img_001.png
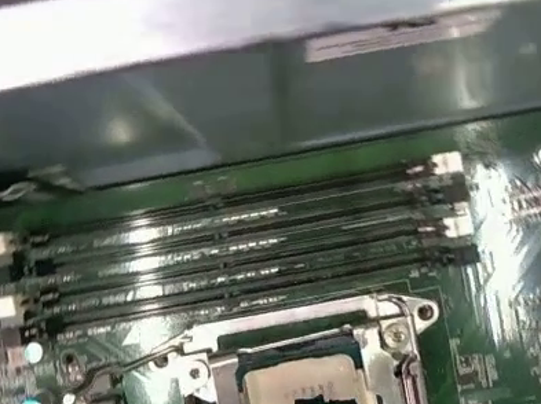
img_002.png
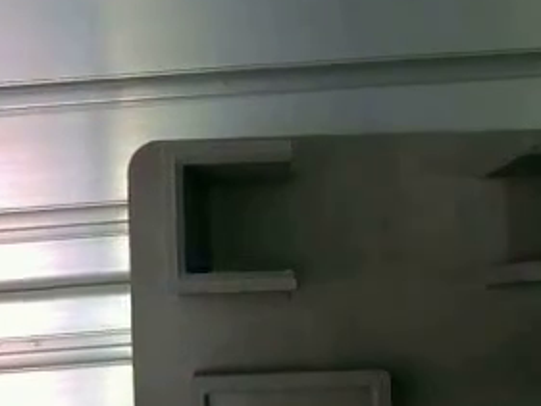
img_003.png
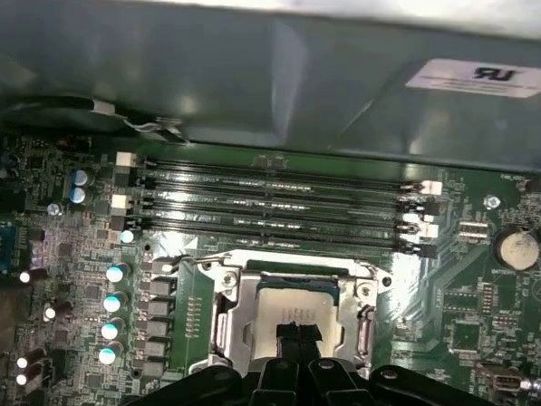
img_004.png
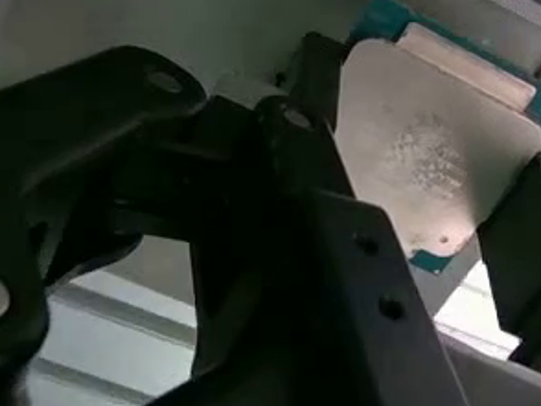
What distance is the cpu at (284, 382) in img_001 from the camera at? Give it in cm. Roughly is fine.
18 cm
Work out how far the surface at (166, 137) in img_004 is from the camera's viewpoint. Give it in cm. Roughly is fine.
11 cm
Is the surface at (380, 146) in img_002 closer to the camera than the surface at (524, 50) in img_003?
no
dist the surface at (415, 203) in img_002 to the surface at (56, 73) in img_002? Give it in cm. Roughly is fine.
12 cm
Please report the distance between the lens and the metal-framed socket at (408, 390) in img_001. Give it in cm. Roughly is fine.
19 cm
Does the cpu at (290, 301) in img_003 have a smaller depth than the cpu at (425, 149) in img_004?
no
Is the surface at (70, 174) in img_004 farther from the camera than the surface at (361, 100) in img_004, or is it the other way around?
the surface at (361, 100) in img_004
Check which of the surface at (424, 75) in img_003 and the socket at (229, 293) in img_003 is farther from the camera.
the socket at (229, 293) in img_003
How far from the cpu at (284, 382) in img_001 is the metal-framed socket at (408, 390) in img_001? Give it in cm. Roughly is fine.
4 cm
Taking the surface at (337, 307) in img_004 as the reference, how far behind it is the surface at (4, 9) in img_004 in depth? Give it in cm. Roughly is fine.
11 cm
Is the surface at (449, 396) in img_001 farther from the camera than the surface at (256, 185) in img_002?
no
